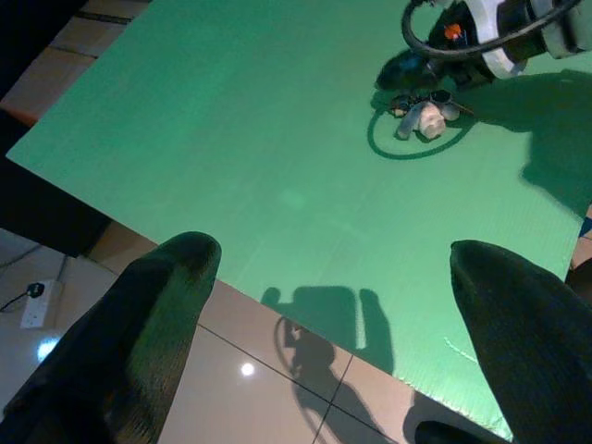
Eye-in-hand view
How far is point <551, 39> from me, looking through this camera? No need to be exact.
Point <551, 39> sits about 23 centimeters away.
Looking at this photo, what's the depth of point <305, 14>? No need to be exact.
Around 44 centimeters.
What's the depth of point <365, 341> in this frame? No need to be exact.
Point <365, 341> sits about 28 centimeters away.
